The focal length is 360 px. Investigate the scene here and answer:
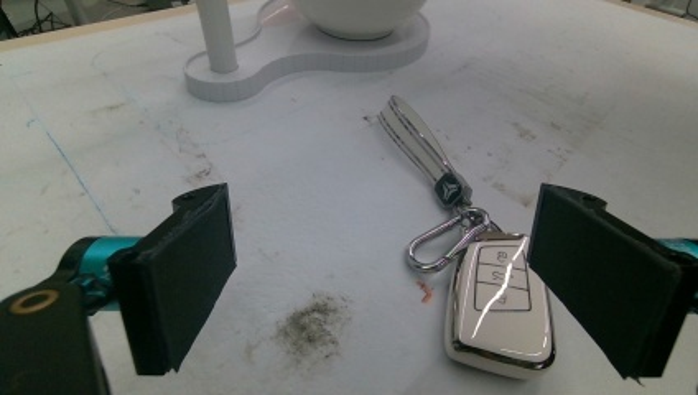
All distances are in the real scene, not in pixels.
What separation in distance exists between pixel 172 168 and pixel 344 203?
0.343 ft

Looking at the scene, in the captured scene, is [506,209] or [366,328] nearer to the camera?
[366,328]

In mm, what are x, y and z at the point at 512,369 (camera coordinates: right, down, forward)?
(62, 66, 135)

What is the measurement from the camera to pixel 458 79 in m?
0.314

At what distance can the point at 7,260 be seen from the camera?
161mm

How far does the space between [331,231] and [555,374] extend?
0.117 meters

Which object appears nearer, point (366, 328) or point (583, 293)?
point (583, 293)

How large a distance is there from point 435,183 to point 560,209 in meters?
0.120

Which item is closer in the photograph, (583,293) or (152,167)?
(583,293)

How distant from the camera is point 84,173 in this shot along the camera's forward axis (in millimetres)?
202

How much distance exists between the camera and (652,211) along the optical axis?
0.216 meters

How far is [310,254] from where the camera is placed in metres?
0.176

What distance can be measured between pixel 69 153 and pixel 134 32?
0.178 meters

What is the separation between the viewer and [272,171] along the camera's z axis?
214 mm

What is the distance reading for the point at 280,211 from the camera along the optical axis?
0.637 ft

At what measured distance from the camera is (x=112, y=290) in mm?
69

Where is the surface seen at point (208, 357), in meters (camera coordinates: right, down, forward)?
(-0.055, 0.063, 0.140)

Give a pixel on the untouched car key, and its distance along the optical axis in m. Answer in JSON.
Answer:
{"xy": [496, 302], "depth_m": 0.149}
